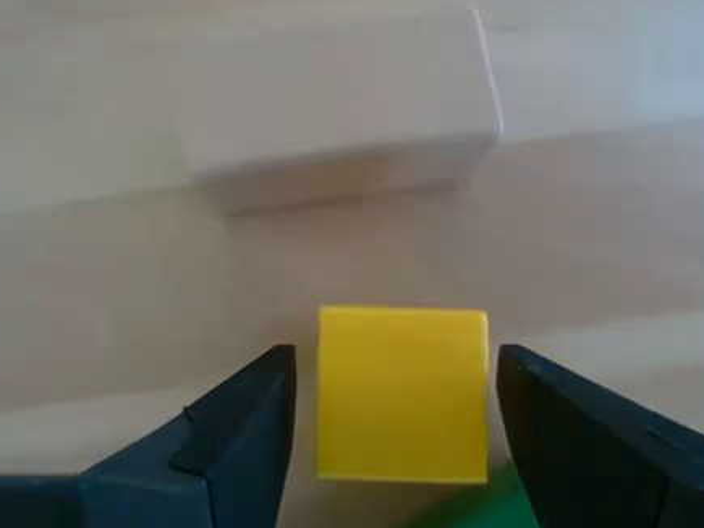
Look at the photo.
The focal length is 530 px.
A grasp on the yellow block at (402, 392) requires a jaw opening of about 3.0 centimetres.
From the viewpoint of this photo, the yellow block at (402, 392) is 9.4 centimetres away.
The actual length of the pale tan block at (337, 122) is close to 6.1 centimetres.
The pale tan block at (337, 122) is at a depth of 10.1 centimetres.
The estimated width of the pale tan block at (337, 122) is 3.5 centimetres.
